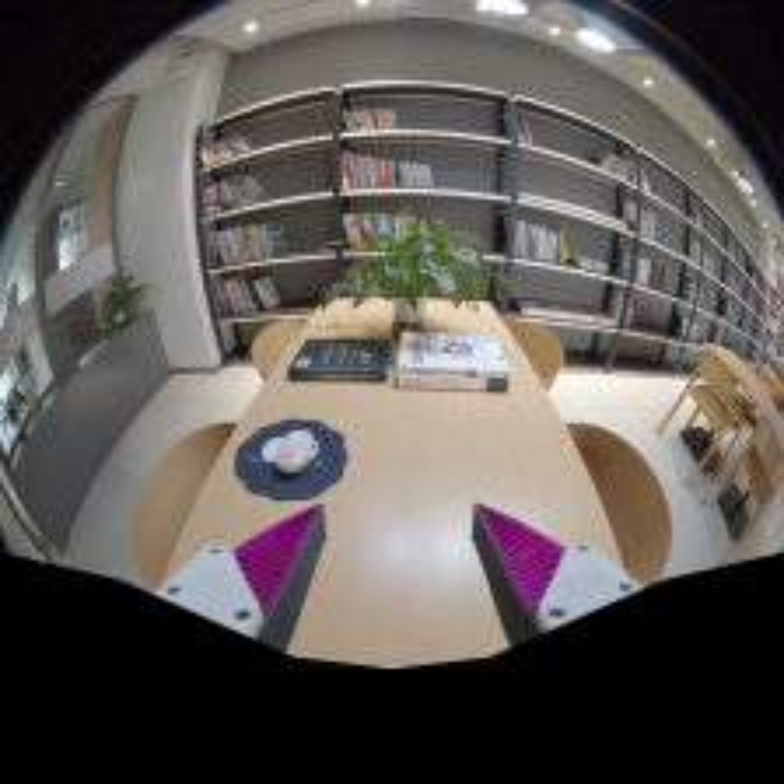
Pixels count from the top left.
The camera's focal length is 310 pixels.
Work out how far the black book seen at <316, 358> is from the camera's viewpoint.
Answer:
Somewhere near 30.3 inches.
